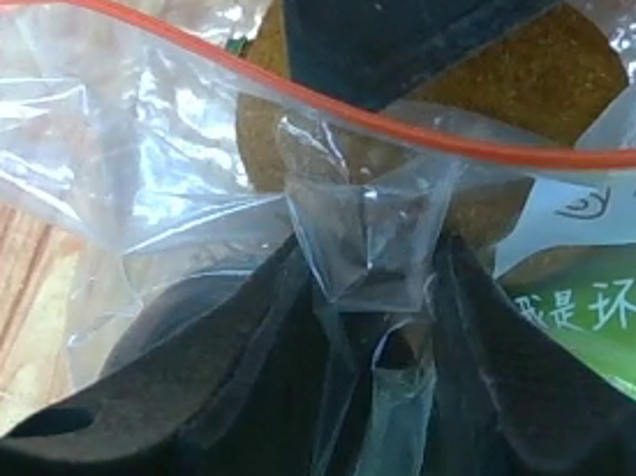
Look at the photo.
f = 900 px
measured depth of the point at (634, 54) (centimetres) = 16
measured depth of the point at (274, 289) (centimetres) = 12
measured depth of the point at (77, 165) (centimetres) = 19
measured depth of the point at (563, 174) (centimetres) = 14
